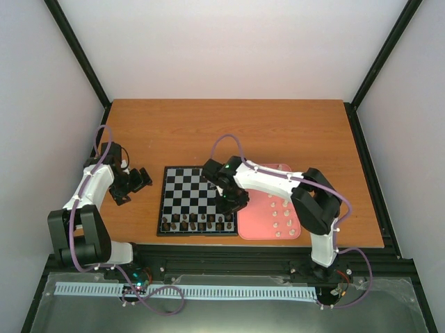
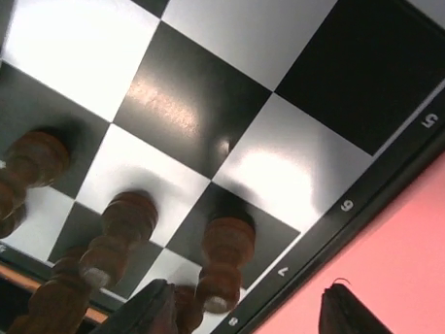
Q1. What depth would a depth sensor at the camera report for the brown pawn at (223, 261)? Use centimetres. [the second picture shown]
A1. 10.3

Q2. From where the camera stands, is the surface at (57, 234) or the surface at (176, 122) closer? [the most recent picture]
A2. surface at (176, 122)

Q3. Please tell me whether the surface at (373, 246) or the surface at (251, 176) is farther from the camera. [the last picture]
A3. surface at (373, 246)

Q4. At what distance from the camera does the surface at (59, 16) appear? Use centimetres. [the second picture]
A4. 9.3

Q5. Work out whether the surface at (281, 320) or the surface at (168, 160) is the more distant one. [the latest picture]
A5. surface at (281, 320)

